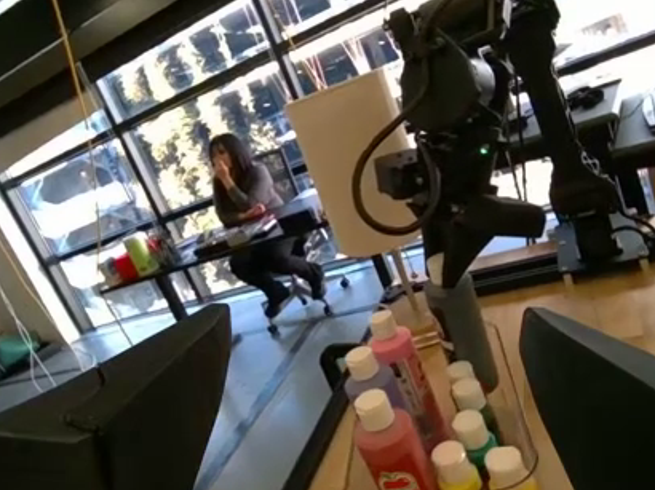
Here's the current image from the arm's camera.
Q: Would lining up on the white cap at (x=468, y=422) mean heading right? Answer yes or no.
A: yes
Q: For alignment with the pink bottle at (x=390, y=343), what lateral step should the arm take, in mm?
A: right by 52 mm
Q: how far do the fingers have to go forward to get to the white cap at (x=468, y=422)
Give it in mm.
A: ~270 mm
